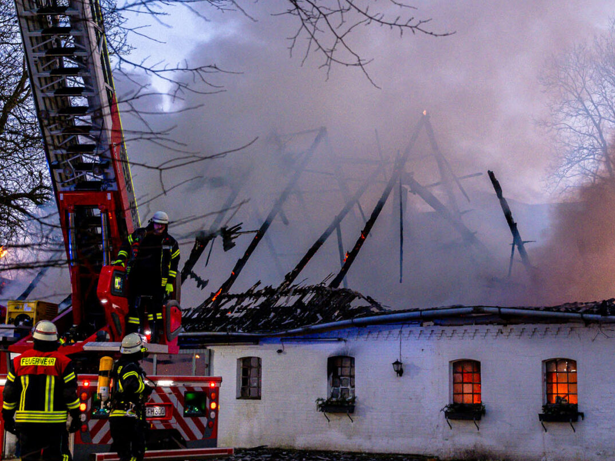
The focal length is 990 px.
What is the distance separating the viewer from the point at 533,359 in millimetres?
16455

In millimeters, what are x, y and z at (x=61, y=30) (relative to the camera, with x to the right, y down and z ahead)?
(-2183, -1804, 9193)

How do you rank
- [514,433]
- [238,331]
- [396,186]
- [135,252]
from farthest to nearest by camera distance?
[396,186], [238,331], [514,433], [135,252]

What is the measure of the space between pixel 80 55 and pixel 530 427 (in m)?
10.1

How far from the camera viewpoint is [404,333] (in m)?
18.2

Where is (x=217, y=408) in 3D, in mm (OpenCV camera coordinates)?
(-1008, 2052, 11833)

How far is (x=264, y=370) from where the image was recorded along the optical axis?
20426 mm

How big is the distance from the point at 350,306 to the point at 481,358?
3.86 m

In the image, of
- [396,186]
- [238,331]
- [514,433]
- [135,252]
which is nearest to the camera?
[135,252]

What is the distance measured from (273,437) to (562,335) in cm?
664

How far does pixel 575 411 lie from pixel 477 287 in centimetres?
743

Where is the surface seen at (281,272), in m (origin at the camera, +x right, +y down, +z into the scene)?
(-0.61, 1.09, 26.39)

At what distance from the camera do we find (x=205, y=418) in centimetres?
1142

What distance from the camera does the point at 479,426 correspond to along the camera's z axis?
17.0 metres

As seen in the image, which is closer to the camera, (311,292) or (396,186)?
(311,292)

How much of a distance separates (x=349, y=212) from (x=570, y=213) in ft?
18.6

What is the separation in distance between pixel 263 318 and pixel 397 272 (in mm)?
5362

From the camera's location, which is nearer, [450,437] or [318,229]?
[450,437]

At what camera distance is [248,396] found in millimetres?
20708

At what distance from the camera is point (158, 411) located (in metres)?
11.0

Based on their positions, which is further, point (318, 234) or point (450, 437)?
point (318, 234)

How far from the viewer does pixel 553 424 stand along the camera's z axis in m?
16.1

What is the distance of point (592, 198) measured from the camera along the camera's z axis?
24.3 metres
